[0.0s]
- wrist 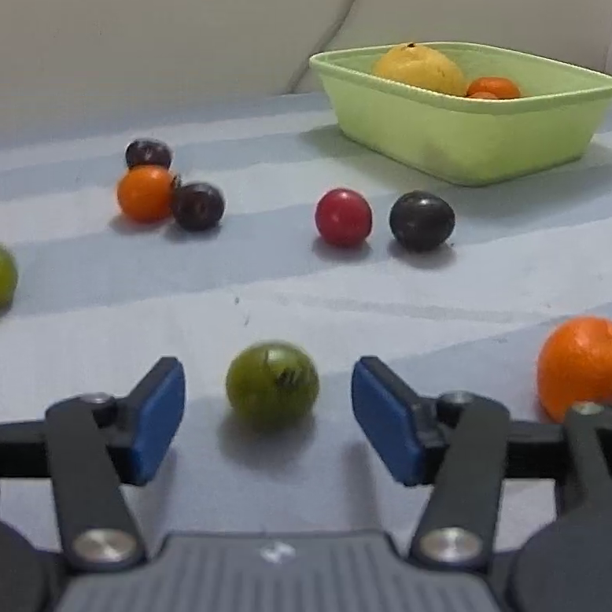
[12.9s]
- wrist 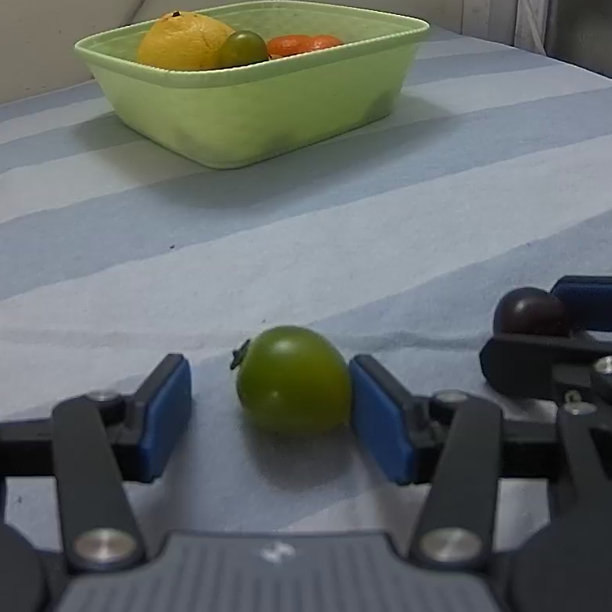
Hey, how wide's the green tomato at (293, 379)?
It measures about 2.8 cm.

